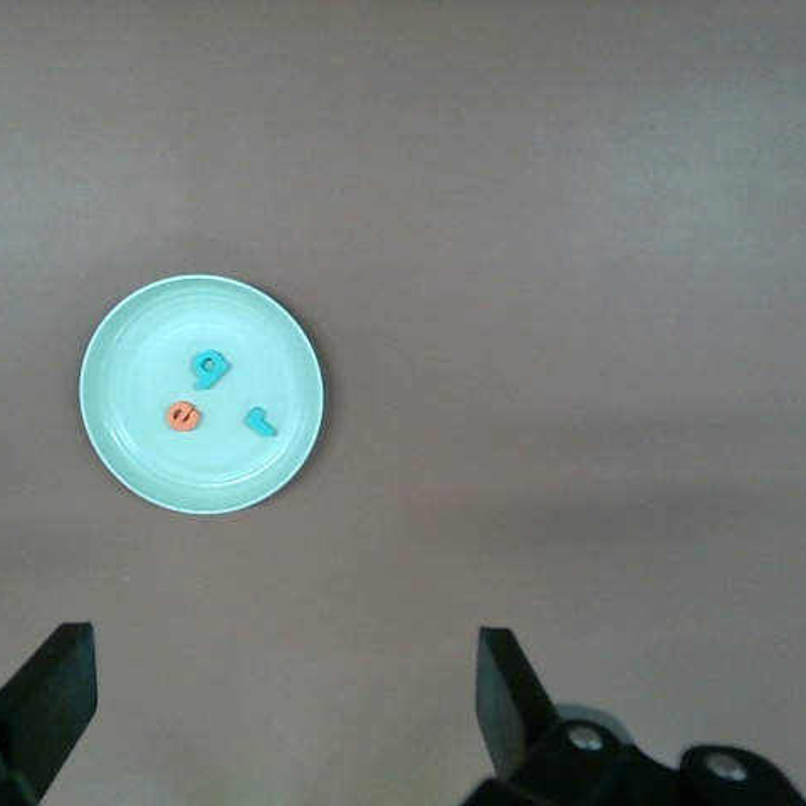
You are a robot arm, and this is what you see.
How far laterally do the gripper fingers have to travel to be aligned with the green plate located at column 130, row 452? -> left by 0.160 metres
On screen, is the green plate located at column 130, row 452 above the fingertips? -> yes
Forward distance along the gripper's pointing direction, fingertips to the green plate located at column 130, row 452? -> around 0.390 metres
